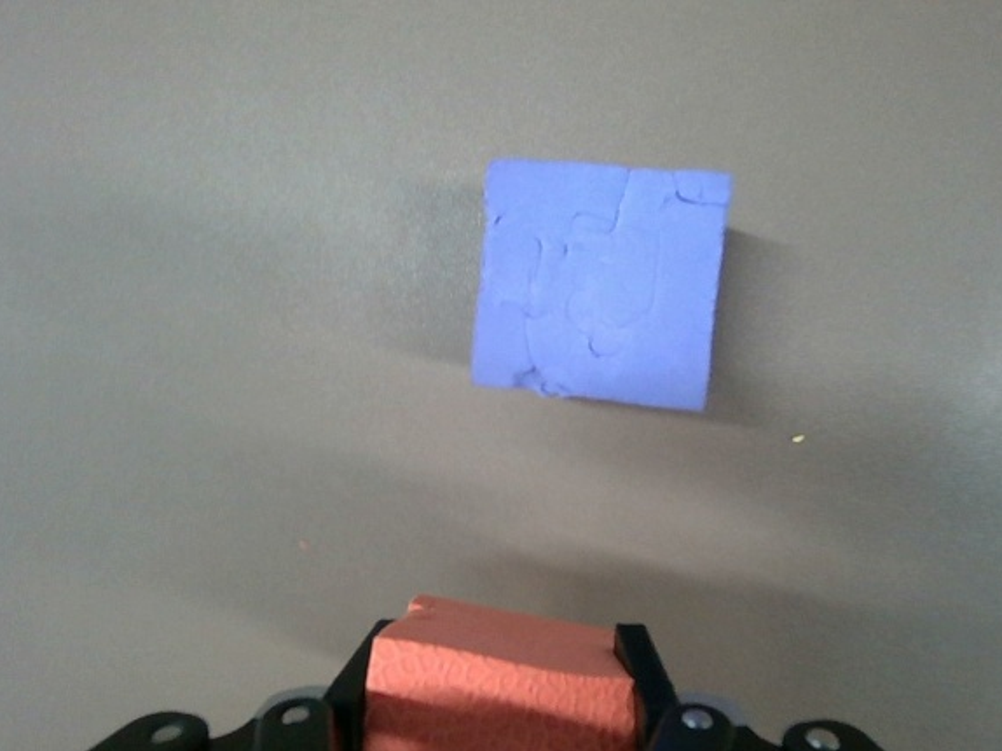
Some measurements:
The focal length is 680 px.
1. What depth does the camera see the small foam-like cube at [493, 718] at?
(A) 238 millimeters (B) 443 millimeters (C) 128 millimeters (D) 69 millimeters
(C) 128 millimeters
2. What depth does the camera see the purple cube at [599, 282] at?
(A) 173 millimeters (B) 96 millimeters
(A) 173 millimeters
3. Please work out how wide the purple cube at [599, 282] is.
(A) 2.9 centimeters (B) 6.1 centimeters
(B) 6.1 centimeters
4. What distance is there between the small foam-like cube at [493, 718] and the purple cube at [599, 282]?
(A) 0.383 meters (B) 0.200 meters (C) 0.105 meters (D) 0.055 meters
(C) 0.105 meters
